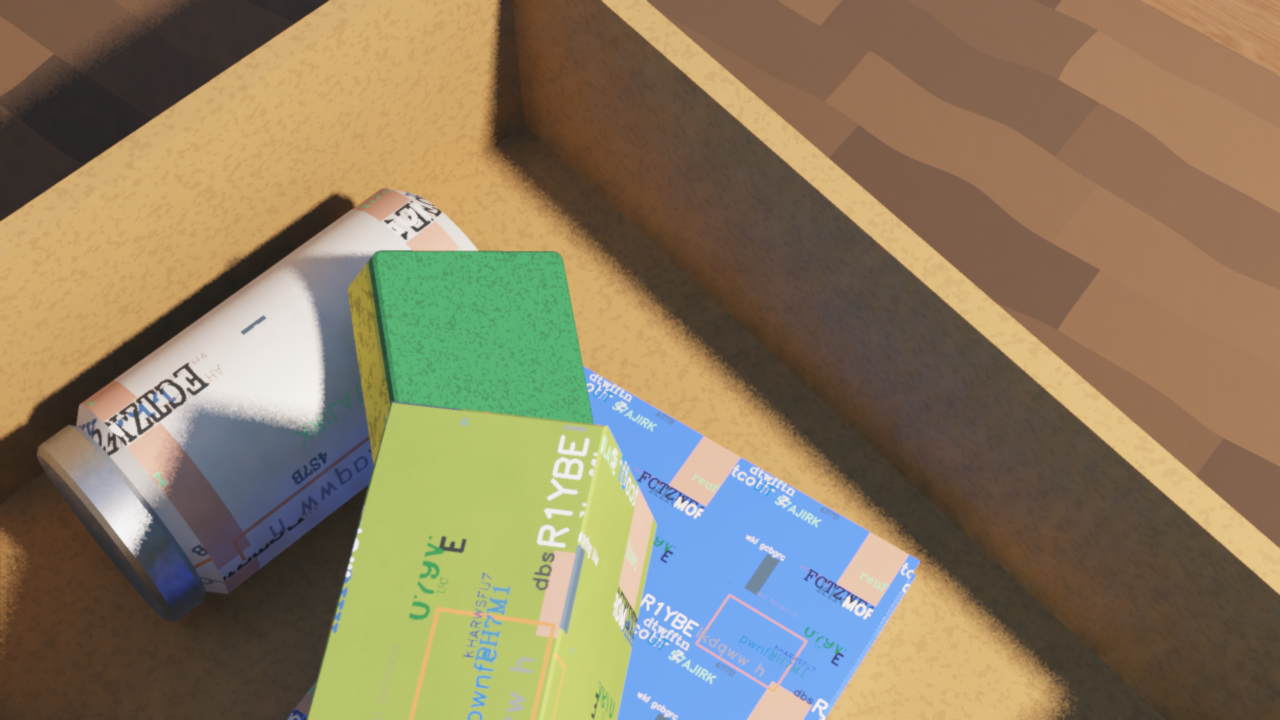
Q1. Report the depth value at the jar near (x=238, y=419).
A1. 0.620 m.

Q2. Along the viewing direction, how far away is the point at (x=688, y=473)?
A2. 0.677 m.

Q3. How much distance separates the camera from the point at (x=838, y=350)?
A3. 0.668 m.

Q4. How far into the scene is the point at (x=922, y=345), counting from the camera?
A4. 0.617 m.

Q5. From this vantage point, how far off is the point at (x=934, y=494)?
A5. 0.680 m.

